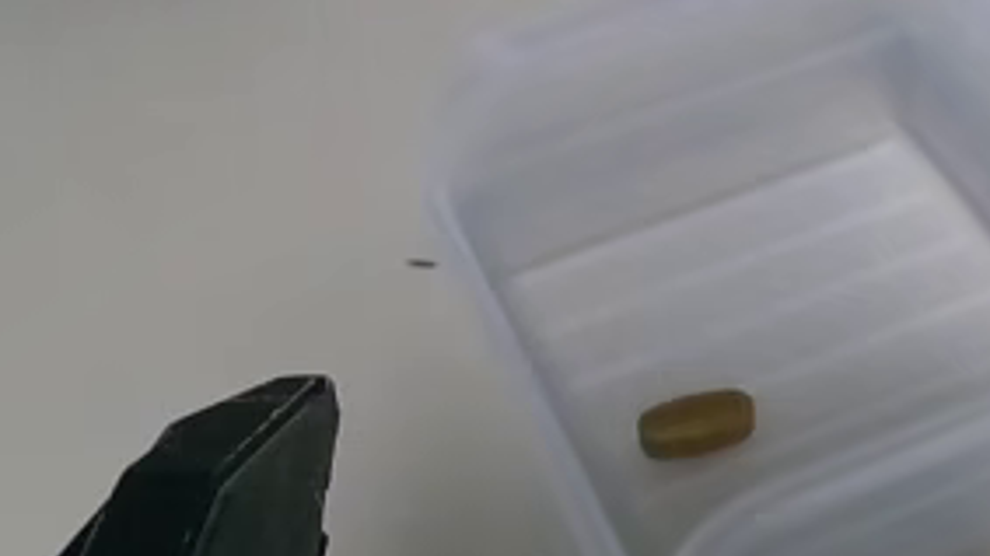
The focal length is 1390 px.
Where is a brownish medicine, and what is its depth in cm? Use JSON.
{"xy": [697, 424], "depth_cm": 21.0}
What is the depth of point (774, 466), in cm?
21.2
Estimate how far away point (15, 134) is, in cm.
26.3
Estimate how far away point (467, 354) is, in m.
0.23
